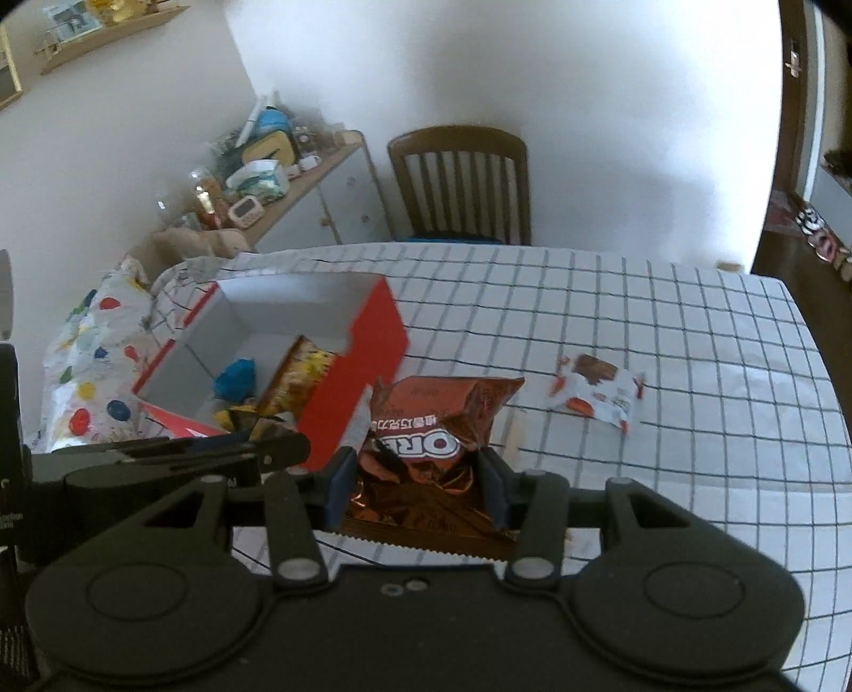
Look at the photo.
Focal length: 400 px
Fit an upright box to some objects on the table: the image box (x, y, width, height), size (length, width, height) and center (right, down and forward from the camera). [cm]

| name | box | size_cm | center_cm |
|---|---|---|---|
| white snack packet | [548, 354, 97, 79] | [8.8, 5.7, 2.9] | [16.2, 4.4, 35.5] |

